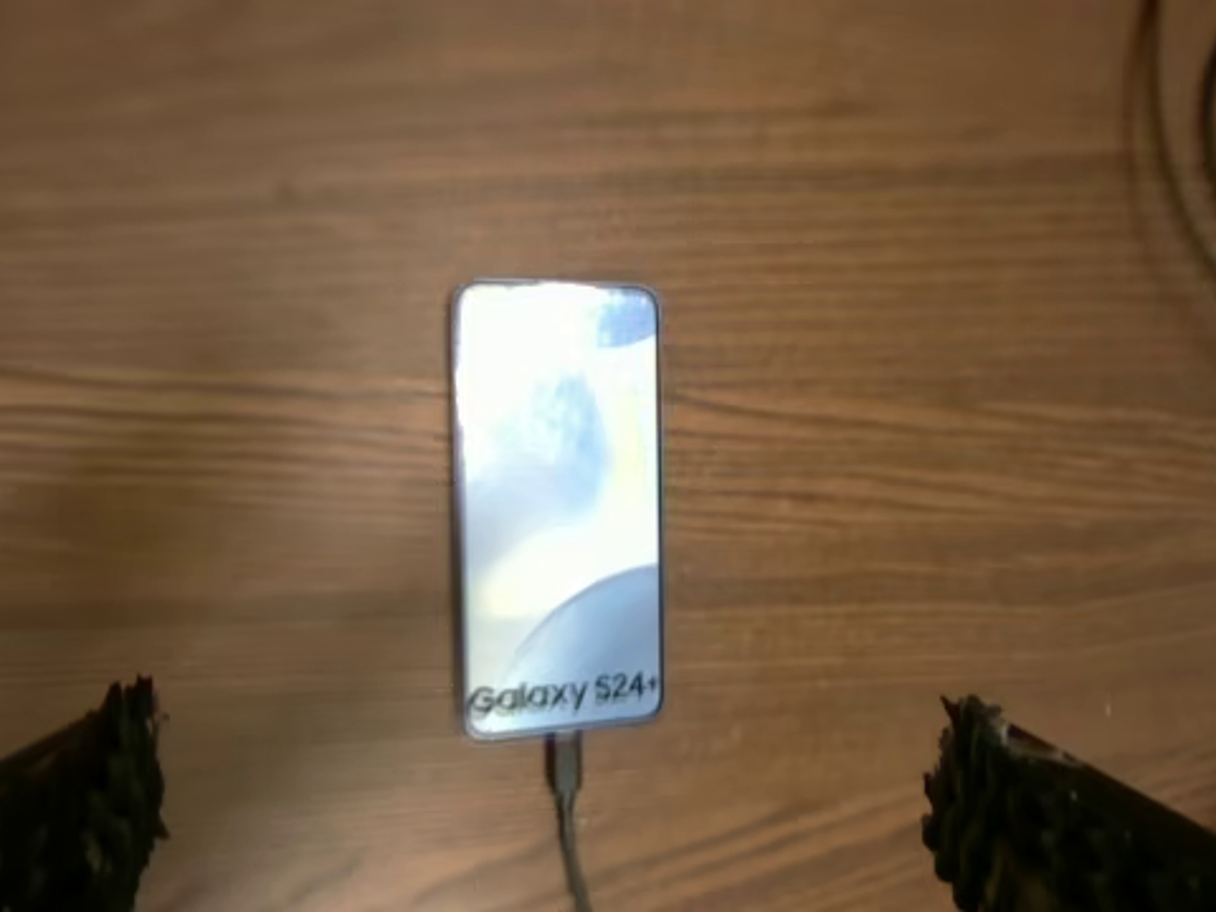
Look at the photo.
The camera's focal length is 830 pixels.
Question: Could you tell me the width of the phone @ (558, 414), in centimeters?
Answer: 7.4 centimeters

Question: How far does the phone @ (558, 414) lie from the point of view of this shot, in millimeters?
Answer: 291 millimeters

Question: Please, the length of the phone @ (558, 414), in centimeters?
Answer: 15.7 centimeters

